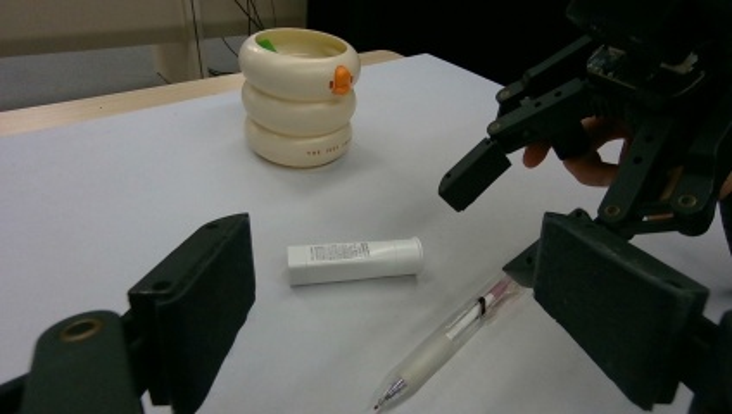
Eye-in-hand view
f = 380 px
Can the hand, opened 4 centimetres, get around the white glue stick at <334, 263>? Write 1 for yes and 0 for no.
1

I want to know how far the pen at <415, 370> is from the camera. Answer in cm. A rough figure will do. Spell it out.
Twenty-one centimetres.

What size is the white glue stick at <334, 263> along its longest edge in cm? A rough figure will do. Spell it out.
Nine centimetres.

